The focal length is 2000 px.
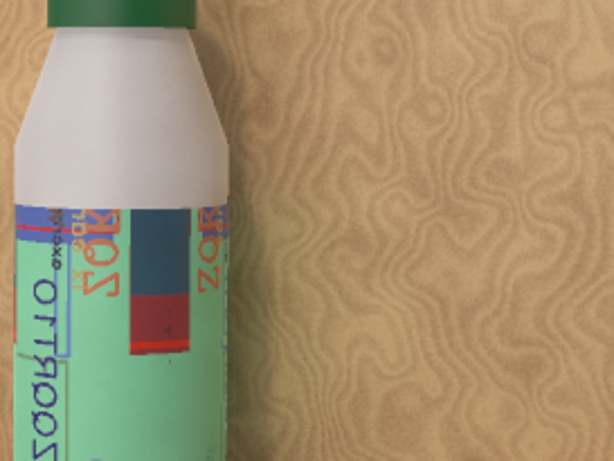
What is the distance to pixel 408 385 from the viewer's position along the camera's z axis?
1.325 feet

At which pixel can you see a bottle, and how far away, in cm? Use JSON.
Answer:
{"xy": [120, 282], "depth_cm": 38.4}

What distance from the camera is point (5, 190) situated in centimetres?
44.9

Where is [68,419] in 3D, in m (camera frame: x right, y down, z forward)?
(-0.046, 0.036, 0.388)

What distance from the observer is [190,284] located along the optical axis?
0.390m

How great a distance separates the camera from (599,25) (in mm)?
379

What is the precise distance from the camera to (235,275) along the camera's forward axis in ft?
1.384

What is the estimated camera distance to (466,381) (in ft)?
1.304

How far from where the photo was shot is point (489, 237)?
1.290 feet

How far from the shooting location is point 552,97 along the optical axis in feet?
1.263

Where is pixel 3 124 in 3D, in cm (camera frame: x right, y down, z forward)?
(-6.8, -2.4, 44.9)
